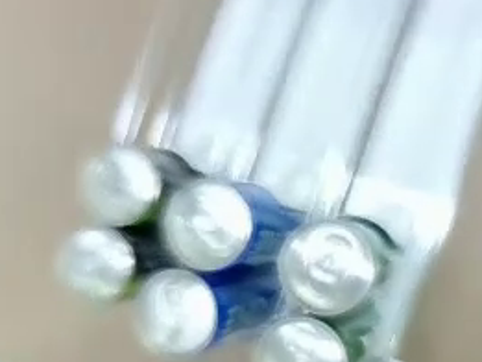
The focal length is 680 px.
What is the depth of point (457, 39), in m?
0.463
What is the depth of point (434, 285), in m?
0.477
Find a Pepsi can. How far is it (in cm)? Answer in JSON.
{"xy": [187, 313], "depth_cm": 36.9}
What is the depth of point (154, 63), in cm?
53.1
